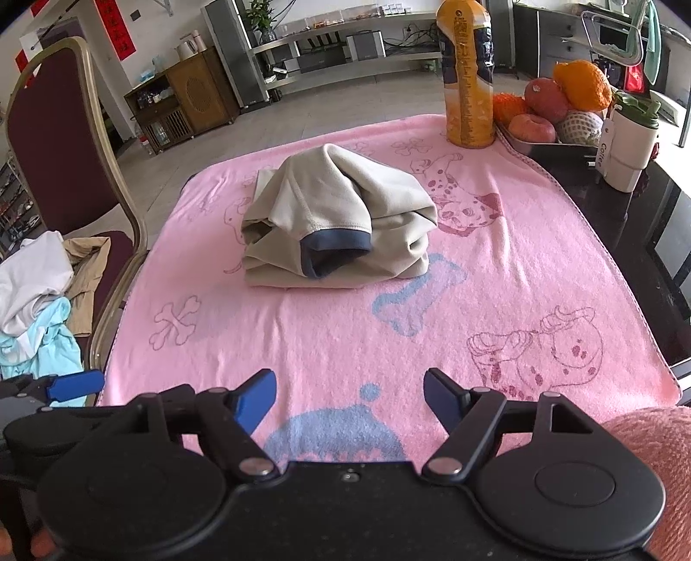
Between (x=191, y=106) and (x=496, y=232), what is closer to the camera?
(x=496, y=232)

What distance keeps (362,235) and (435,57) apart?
2.235 metres

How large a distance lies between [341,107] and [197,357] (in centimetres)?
183.2

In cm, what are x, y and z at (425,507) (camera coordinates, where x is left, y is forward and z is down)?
(-1.3, 4.5, 3.6)

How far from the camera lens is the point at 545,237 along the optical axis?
0.333 m

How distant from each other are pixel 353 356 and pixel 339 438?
0.257 ft

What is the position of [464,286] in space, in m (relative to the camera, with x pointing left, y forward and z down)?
(-0.114, 0.313, -0.010)

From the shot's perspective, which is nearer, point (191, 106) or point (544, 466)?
point (544, 466)

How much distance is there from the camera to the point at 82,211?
501 millimetres

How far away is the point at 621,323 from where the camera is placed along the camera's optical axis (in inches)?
9.45

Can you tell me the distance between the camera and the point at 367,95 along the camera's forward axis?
175.6 centimetres

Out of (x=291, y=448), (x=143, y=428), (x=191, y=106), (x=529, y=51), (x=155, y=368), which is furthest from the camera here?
(x=191, y=106)

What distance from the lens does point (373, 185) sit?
297mm

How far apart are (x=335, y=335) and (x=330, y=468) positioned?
0.253 metres

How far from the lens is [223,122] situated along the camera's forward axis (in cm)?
196.7

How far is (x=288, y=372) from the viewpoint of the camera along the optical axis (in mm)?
294

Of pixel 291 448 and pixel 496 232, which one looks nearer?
pixel 291 448

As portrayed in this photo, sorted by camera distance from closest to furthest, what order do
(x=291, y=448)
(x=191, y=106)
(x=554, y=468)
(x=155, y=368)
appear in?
1. (x=554, y=468)
2. (x=291, y=448)
3. (x=155, y=368)
4. (x=191, y=106)

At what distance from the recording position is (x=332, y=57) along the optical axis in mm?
1820

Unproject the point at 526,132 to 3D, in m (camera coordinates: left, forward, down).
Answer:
(-0.282, 0.415, -0.267)

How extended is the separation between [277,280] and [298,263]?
3.6cm

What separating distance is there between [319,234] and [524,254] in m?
0.229

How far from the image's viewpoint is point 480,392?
9.2 centimetres
